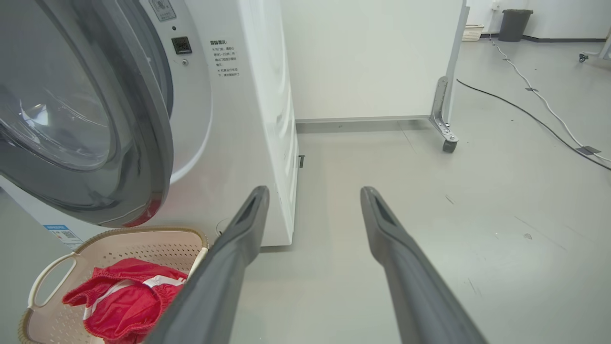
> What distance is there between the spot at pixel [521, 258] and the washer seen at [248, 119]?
24.9 inches.
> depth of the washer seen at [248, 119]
13.4 inches.
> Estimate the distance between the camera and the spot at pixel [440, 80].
32.2 inches.
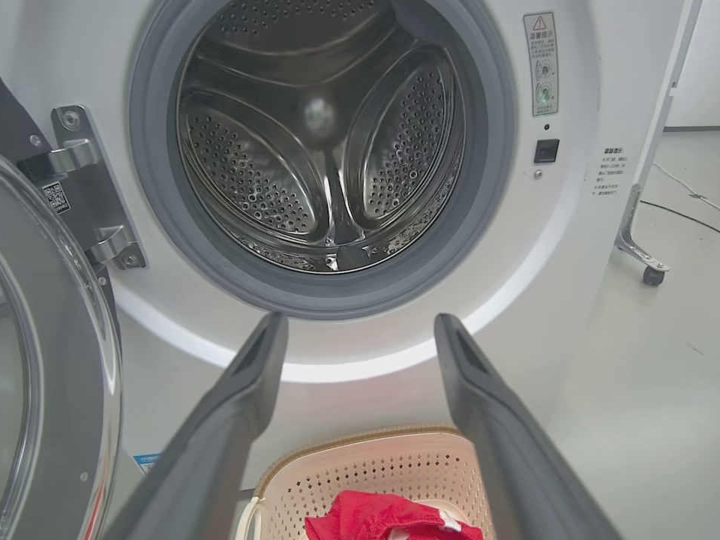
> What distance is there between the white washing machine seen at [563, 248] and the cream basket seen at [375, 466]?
13.0 inches.
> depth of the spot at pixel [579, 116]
12.3 inches.
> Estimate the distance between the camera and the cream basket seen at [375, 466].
17.9 inches.
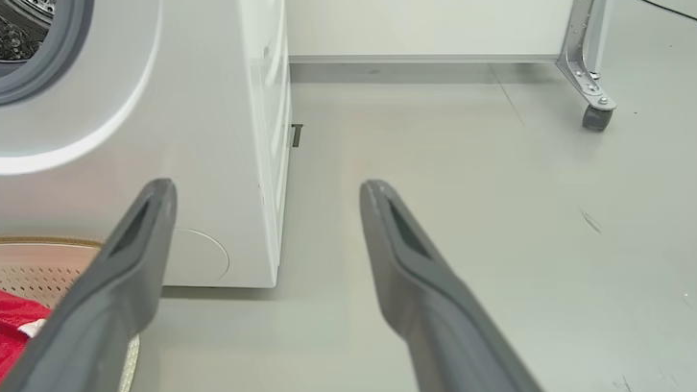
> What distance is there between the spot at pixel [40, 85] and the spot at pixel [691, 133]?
40.2 inches.
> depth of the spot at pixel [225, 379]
20.5 inches.
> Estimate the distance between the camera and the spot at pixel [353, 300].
24.3 inches.
